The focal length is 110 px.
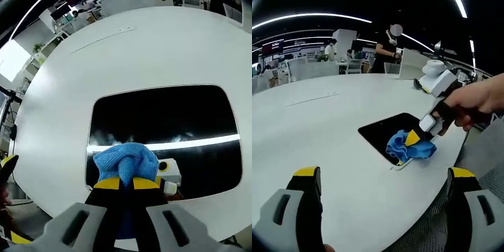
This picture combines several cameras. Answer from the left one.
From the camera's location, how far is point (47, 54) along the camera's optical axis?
91.08 inches

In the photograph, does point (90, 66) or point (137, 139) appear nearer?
point (137, 139)

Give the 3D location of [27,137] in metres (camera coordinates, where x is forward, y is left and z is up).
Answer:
(0.266, 0.338, -0.038)

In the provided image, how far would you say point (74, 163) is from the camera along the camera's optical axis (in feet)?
0.56

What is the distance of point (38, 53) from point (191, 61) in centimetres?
411.6

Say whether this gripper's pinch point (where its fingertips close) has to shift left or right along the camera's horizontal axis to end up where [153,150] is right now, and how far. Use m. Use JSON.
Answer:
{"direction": "right", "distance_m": 0.031}

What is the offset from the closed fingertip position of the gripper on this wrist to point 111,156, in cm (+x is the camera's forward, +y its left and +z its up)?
(-2.3, 1.8, 2.8)

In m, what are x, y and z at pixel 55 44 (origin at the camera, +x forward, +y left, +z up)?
(2.437, 2.418, 2.889)

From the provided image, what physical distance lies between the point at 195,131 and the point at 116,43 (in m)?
0.33

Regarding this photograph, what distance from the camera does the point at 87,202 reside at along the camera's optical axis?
0.06 meters

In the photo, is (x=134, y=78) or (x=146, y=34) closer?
(x=134, y=78)

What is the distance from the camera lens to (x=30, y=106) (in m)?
0.34

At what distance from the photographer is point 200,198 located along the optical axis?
0.316ft

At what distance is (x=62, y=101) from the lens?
0.24 meters

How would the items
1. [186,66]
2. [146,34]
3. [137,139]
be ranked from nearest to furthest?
1. [137,139]
2. [186,66]
3. [146,34]

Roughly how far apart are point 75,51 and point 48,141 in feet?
1.31

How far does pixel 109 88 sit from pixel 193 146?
17.2 centimetres

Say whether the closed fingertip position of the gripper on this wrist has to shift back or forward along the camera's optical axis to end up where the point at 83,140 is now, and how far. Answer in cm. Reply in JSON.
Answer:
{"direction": "forward", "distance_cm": 5.4}

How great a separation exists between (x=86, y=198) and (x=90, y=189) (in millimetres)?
20

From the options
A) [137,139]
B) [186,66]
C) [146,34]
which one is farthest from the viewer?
[146,34]

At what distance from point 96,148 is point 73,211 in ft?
0.39

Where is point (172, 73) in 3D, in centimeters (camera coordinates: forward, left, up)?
(17.2, -8.6, 9.6)

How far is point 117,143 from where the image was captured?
0.507 feet

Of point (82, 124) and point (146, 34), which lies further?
point (146, 34)

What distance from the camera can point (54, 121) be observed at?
0.23 metres

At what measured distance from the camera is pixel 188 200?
0.332 ft

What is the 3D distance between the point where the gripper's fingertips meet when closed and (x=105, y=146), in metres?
0.05
